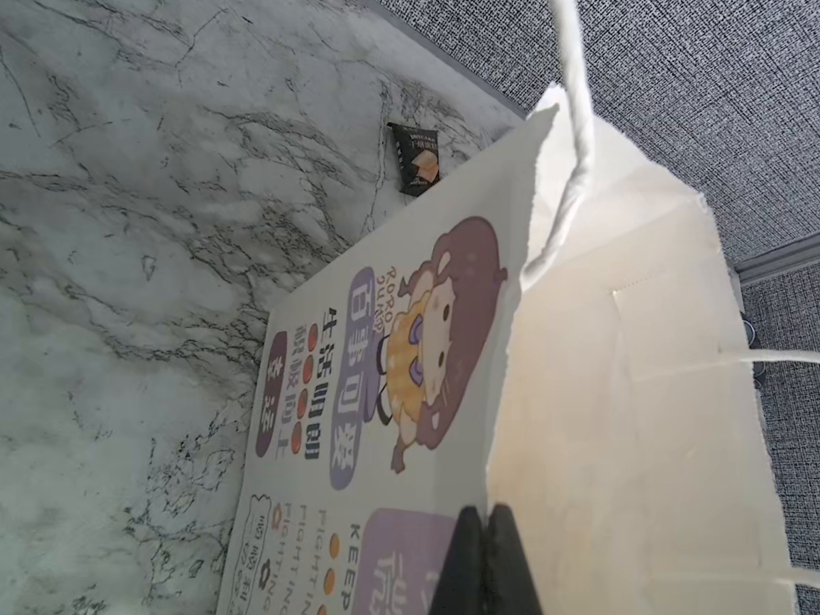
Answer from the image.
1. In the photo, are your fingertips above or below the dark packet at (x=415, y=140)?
below
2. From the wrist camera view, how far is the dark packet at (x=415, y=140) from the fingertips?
41 centimeters
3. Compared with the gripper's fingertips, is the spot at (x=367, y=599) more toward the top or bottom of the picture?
bottom
